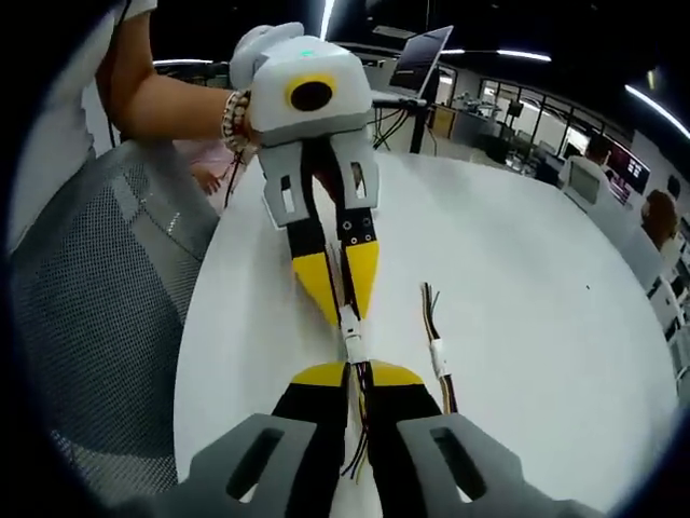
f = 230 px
which one is more distant the spot at (389, 344) or the spot at (486, 266)
A. the spot at (486, 266)
B. the spot at (389, 344)

A

Camera-to-spot at (187, 185) range?
A. 24.0 centimeters
B. 12.9 centimeters

A

For this image, is the camera closer to the spot at (276, 239) or not, when compared with the spot at (333, 178)?
A. No
B. Yes

A

What's the 3D distance the spot at (486, 266) to the spot at (276, 239)?
A. 55.6 centimeters
B. 26.8 centimeters
C. 12.9 centimeters
D. 115.4 centimeters

B

How far does the spot at (189, 239) lie from the point of view of this shot?
A. 23.6 centimeters
B. 11.8 centimeters

A

Please tell me the depth of the spot at (265, 189) as seen from the camera.
A. 7.7 centimeters
B. 14.1 centimeters
C. 48.2 centimeters
D. 26.1 centimeters

B

